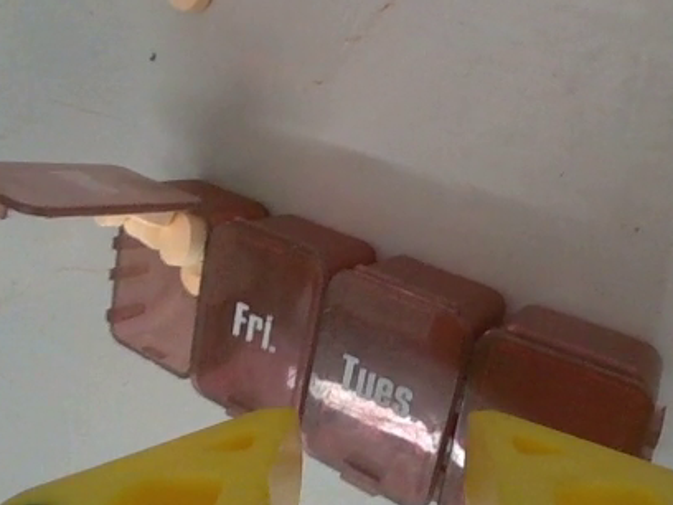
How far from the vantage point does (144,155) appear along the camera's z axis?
0.168m

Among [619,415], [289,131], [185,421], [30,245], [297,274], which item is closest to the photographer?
[619,415]

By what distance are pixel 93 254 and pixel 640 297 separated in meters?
0.141

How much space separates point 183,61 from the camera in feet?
0.509

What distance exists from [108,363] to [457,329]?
12.0 centimetres

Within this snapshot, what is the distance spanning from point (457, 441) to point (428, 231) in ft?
0.134

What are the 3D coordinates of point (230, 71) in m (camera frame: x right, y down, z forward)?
(-0.024, -0.042, 0.148)

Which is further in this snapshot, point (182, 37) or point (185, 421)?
point (185, 421)

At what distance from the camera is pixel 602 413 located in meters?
0.093

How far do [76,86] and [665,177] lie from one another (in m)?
0.149

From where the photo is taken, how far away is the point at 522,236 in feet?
0.387

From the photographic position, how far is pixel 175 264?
13.4 centimetres

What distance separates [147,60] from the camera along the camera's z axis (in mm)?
161

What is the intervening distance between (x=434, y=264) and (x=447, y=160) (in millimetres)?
21

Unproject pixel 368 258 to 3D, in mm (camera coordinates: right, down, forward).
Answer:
(7, 1, 130)

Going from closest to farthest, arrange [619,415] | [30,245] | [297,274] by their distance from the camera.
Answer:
[619,415] → [297,274] → [30,245]

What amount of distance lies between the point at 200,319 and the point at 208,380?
0.041 feet

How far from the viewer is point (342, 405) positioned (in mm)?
118

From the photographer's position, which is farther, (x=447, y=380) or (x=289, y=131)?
(x=289, y=131)

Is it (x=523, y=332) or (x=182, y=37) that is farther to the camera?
(x=182, y=37)

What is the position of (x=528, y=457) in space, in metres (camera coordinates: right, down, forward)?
(0.022, 0.024, 0.075)

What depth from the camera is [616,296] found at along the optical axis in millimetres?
111

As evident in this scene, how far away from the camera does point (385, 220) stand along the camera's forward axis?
0.436ft
